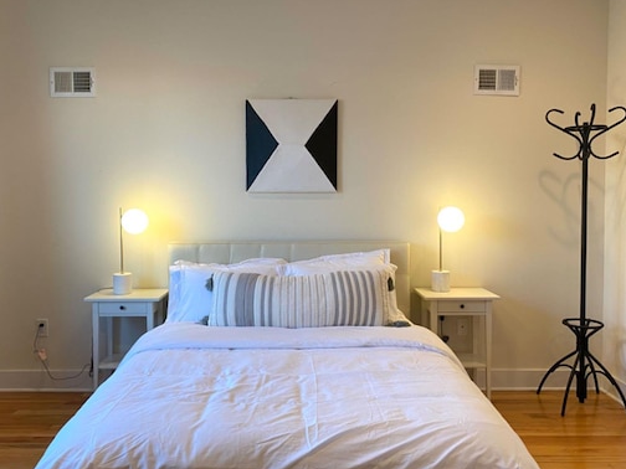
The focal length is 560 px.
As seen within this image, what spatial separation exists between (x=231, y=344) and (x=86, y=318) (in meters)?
1.49

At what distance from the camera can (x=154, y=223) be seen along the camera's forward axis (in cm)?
358

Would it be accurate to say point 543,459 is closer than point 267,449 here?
No

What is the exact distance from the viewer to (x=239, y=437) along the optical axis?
67.6 inches

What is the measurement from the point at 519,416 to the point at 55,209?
3.11 metres

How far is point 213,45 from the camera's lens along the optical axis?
11.5 feet

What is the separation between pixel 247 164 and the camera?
140 inches

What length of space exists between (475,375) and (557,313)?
69cm

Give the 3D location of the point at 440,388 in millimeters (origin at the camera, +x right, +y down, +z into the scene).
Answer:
(468, 570, 2092)

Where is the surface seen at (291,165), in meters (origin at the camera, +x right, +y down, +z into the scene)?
(-0.14, -0.44, 3.56)

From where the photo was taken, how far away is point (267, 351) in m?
2.53

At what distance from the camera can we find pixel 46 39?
11.4ft

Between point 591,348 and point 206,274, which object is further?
point 591,348

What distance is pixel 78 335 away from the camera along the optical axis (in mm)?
3609

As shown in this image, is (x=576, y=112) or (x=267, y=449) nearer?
(x=267, y=449)

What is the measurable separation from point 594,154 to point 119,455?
10.5ft

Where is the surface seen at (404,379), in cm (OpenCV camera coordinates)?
(35, 56, 220)

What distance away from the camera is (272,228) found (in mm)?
3615

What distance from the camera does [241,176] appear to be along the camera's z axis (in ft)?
11.8

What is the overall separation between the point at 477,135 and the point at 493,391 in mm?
1657

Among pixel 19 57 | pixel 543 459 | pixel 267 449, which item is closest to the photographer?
pixel 267 449

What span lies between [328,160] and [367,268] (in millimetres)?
812

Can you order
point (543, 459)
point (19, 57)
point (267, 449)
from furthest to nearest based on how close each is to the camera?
point (19, 57)
point (543, 459)
point (267, 449)
